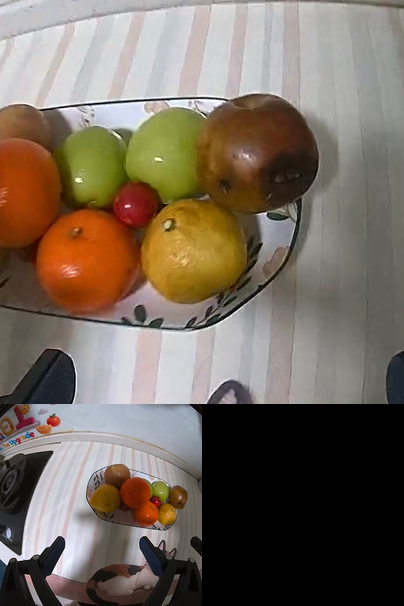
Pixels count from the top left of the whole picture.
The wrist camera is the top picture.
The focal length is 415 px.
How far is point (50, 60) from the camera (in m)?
0.36
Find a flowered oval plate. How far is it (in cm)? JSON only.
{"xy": [271, 264], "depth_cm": 23.2}
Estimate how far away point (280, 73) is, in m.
0.31
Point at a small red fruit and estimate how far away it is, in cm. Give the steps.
Location: (134, 205)
Endpoints: (120, 222), (149, 186)
Span in pixels = sqrt((149 - 120)^2 + (222 - 186)^2) = 46 px
Physical span ≈ 2.7 cm
Distance = focal length * physical span / span in pixels = 415 * 2.7 / 46 = 24.4 cm
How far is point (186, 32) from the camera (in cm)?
33.8
